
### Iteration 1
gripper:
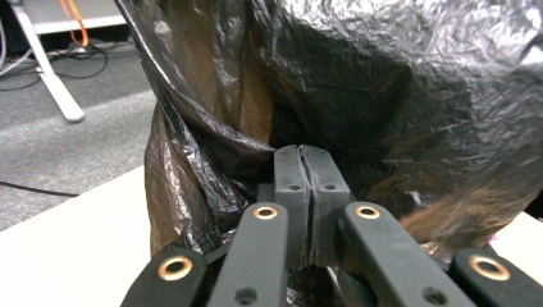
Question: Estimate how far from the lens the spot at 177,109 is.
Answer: 0.116 m.

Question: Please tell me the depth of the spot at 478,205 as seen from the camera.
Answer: 0.127 m.

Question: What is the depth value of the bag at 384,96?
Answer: 0.096 m.


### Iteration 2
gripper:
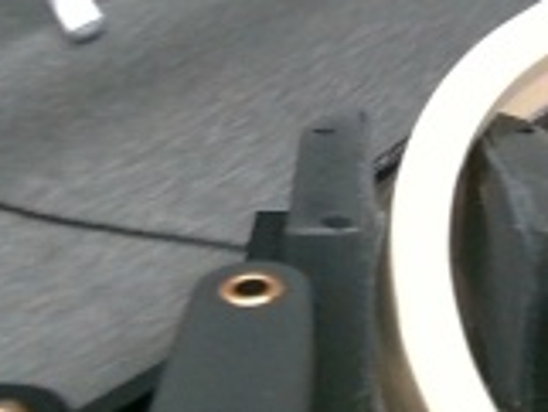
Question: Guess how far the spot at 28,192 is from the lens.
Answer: 1.281 m.

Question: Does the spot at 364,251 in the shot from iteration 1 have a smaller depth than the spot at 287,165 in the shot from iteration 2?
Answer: Yep.

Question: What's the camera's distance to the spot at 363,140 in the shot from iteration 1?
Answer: 0.107 m.


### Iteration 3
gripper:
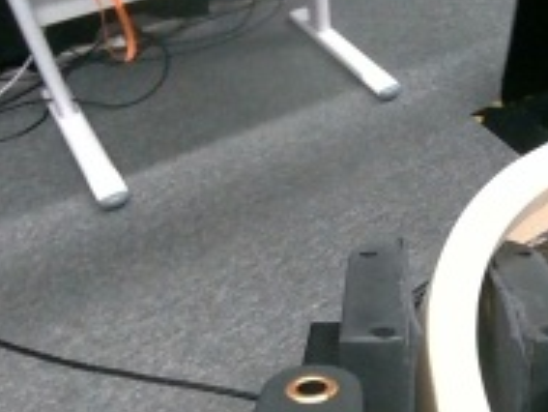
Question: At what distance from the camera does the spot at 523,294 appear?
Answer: 0.085 m.

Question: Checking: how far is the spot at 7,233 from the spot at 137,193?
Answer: 0.281 m.

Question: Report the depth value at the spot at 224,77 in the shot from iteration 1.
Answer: 0.116 m.


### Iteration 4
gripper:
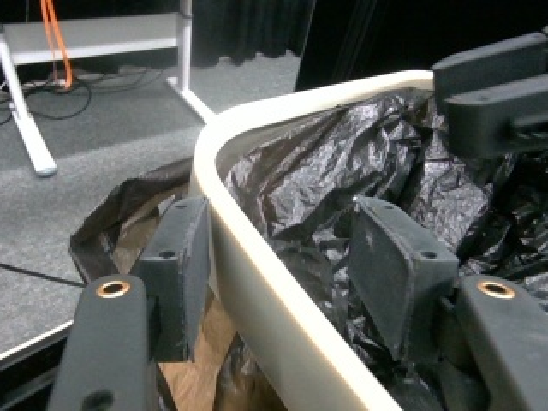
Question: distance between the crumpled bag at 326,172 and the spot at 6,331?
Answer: 1.096 m.

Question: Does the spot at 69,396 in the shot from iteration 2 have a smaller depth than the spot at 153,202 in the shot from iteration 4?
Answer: Nope.

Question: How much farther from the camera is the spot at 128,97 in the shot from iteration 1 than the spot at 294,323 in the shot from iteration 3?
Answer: 0.246 m.

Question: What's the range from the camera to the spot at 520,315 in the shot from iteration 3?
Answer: 0.081 m.

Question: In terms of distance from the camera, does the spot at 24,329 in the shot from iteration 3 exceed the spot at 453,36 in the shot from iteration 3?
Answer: Nope.

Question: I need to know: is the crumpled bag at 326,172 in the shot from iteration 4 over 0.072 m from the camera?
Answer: Yep.

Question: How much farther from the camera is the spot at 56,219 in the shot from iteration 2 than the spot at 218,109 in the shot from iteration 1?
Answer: 1.123 m.

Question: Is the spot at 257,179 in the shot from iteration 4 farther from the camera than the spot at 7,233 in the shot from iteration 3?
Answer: Nope.

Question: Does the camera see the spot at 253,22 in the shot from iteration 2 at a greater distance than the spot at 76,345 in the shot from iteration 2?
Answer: Yep.

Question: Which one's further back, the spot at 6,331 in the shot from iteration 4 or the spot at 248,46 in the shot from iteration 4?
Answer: The spot at 248,46 in the shot from iteration 4.

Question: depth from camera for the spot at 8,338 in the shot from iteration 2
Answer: 1.150 m.

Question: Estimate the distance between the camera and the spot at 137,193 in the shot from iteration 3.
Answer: 1.511 m.

